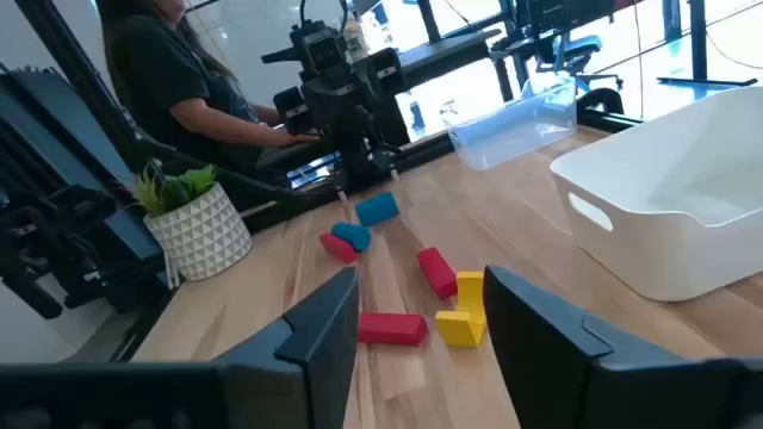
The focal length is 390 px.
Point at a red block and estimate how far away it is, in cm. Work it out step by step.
Position in the image: (385, 328)
Endpoints: (392, 343), (394, 313)
Size in pixels = sqrt((394 - 392)^2 + (343 - 313)^2) = 30 px
Real size: about 2.6 cm
Distance = focal length * real size / size in pixels = 390 * 2.6 / 30 = 33.8 cm
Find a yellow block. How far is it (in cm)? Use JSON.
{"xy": [459, 325], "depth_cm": 30.4}
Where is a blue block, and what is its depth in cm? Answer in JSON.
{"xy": [351, 232], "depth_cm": 52.6}
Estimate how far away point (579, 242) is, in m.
0.367
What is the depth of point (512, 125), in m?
0.612
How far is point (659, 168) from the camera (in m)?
0.376
